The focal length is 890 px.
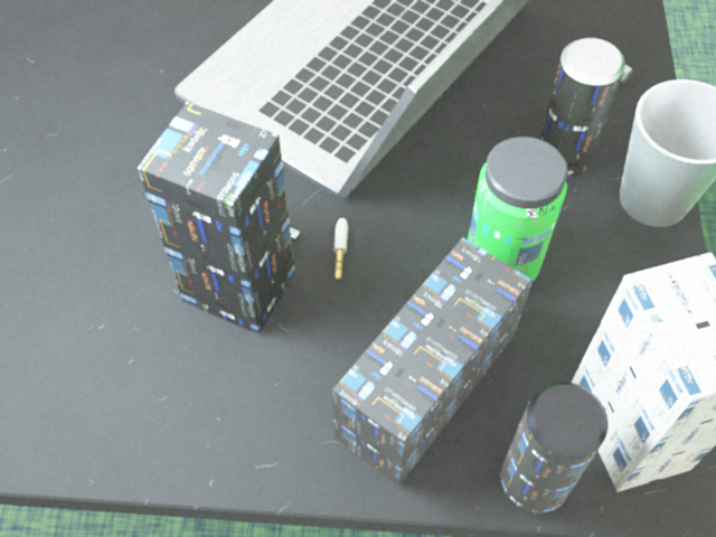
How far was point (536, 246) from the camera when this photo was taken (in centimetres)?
73.1

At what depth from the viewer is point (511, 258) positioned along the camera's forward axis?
74.0 cm

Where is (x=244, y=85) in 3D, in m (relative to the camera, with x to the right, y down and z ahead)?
(-0.116, -0.186, 0.905)

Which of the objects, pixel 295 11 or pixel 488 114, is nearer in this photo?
pixel 488 114

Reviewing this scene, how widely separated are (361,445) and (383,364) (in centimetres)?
7.9

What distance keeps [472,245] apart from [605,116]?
0.196 meters

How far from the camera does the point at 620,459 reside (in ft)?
2.221

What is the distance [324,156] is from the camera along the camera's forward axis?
0.857 metres

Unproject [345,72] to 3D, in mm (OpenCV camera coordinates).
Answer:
(-13, -201, 915)

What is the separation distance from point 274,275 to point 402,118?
168 millimetres

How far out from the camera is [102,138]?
0.885 metres

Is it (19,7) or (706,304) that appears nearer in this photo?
(706,304)

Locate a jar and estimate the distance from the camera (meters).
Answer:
(519,203), 0.679 meters

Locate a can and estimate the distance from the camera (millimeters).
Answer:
[553, 446], 580 millimeters

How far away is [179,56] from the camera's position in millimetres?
943

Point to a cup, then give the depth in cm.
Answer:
(682, 133), 81.5 cm

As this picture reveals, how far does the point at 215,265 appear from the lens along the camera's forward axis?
69.5 centimetres

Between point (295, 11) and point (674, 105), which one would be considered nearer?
point (674, 105)

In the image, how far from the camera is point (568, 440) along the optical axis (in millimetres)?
581

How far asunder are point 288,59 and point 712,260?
1.623 ft
